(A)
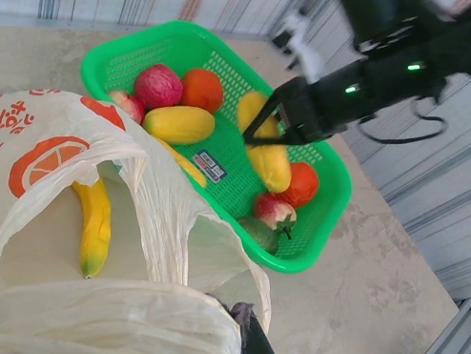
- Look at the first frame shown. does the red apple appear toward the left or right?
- Left
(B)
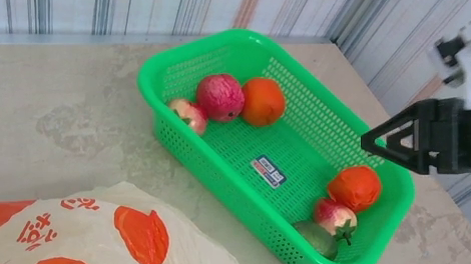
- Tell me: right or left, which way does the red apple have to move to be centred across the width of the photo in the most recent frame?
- Left
